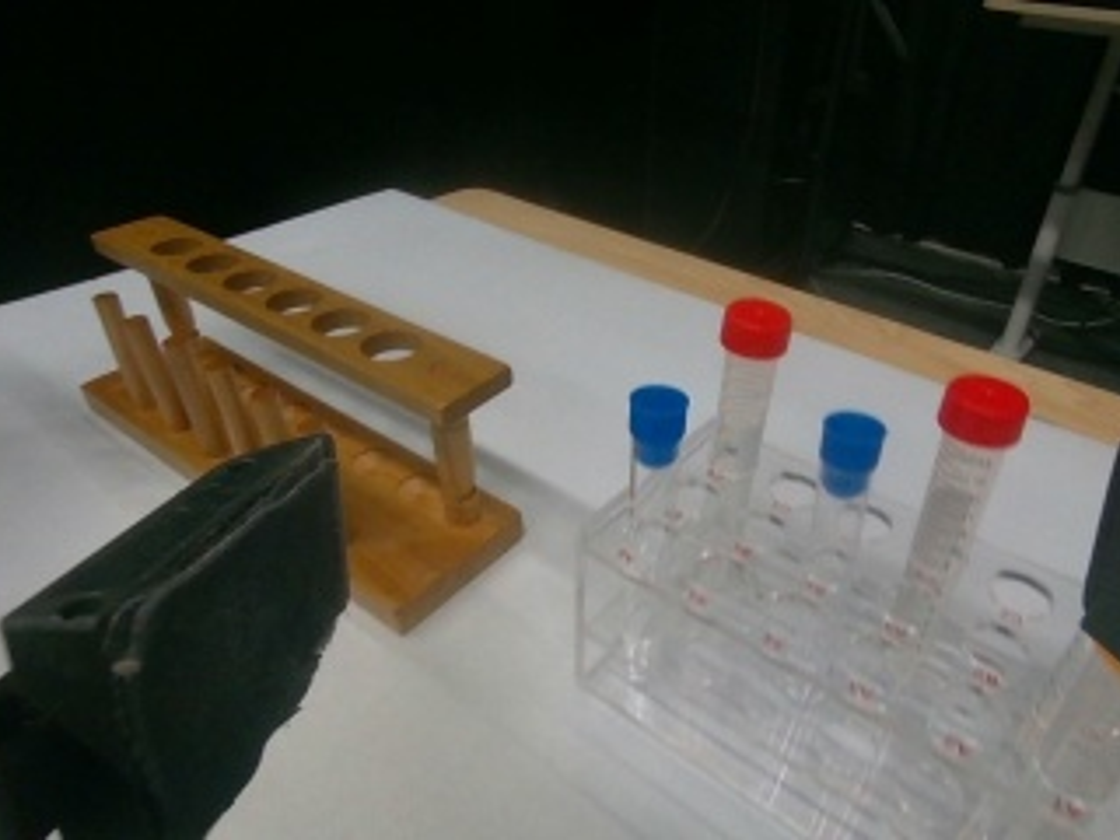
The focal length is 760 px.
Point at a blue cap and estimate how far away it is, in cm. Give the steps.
Location: (659, 404)
Edge pixels: (659, 386), (659, 467)
Size in the image = 467 - 386 = 81 px
True size ≈ 2.2 cm
Distance = focal length * true size / size in the image = 760 * 2.2 / 81 = 20.6 cm
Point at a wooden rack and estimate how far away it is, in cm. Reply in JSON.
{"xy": [201, 407], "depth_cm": 32.3}
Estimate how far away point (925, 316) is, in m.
1.85
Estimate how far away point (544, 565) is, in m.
0.31
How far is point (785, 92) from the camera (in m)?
1.61
